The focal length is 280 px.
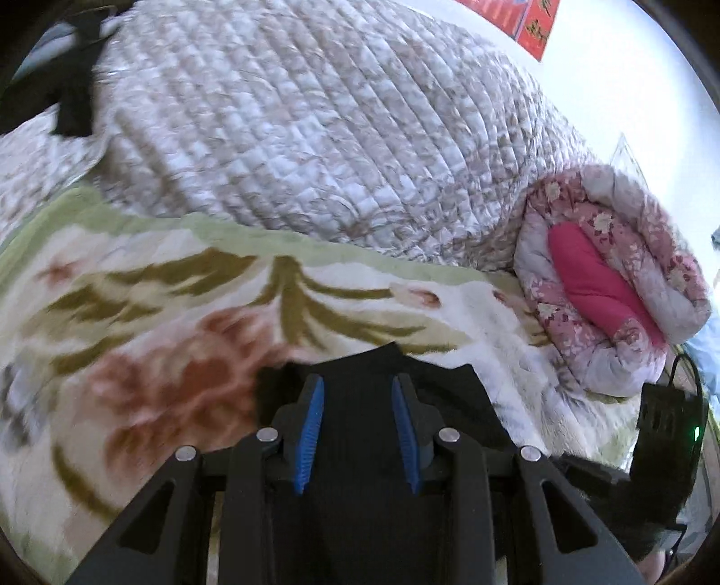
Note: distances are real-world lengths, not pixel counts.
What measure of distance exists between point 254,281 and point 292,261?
6.6cm

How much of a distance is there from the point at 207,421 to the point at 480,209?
22.14 inches

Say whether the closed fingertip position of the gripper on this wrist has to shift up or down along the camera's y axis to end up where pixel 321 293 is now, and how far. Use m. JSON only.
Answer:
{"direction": "up", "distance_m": 0.054}

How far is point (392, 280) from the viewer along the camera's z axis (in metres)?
0.391

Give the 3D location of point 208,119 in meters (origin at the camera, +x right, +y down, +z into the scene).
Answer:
(-0.220, -0.283, 0.295)

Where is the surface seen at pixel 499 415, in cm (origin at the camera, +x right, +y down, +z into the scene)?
(16.3, 12.1, 26.7)

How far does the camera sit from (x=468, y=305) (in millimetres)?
426

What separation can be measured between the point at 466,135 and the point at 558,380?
0.434m

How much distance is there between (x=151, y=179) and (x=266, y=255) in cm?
24.2

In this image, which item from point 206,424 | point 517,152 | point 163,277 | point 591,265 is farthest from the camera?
point 517,152

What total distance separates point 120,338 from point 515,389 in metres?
0.452

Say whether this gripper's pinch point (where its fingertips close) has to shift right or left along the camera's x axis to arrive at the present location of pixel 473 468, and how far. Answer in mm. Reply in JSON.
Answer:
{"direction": "right", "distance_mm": 32}

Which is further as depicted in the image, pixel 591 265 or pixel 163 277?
pixel 591 265

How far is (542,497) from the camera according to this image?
4.6 cm

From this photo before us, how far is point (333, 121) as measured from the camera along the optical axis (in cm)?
36.4

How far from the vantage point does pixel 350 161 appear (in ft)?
1.295

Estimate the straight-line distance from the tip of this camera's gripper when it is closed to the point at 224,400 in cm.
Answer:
11.9

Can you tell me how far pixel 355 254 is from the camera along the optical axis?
0.407 m

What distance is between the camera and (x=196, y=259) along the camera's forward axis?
284mm

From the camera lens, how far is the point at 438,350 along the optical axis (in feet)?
1.029

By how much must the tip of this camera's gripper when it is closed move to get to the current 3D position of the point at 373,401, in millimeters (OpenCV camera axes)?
(15, 43, 93)

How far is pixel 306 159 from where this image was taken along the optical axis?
0.374 m

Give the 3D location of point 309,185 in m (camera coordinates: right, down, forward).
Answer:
(-0.072, -0.189, 0.389)

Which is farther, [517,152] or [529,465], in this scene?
[517,152]

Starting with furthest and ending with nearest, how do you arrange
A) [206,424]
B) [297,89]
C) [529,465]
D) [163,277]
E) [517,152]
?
[517,152] → [297,89] → [163,277] → [206,424] → [529,465]

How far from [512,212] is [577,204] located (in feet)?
0.504

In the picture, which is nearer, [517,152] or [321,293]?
[321,293]
